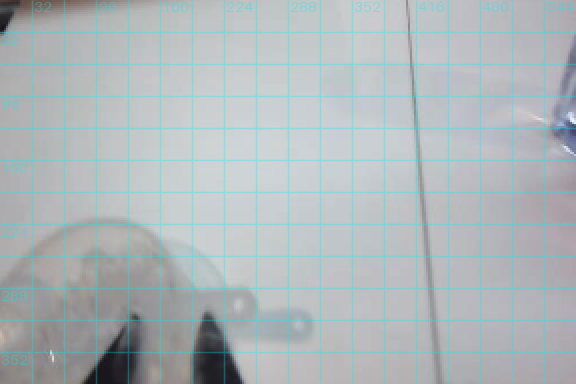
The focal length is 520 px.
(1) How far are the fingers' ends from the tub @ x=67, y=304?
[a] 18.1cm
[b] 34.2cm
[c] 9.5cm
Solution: b
